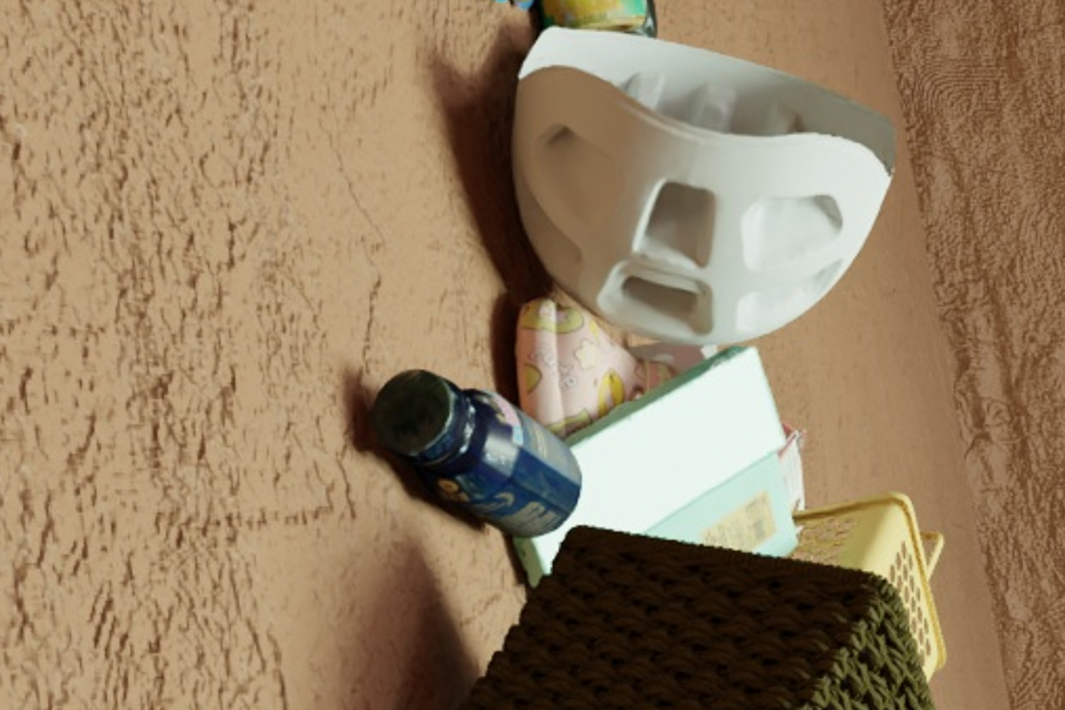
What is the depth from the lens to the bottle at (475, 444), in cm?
91.4
